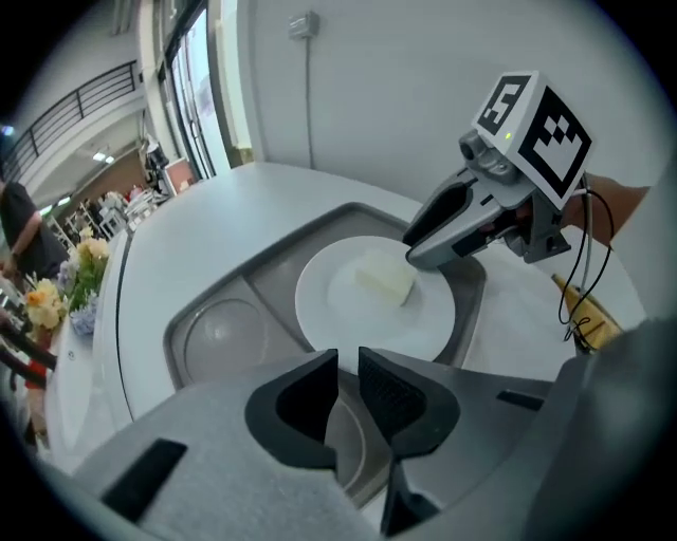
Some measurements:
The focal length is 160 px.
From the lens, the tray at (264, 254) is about 17.6 cm away.
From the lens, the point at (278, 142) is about 56.9 cm away.
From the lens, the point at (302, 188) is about 36.9 cm away.
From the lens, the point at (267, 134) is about 56.4 cm away.
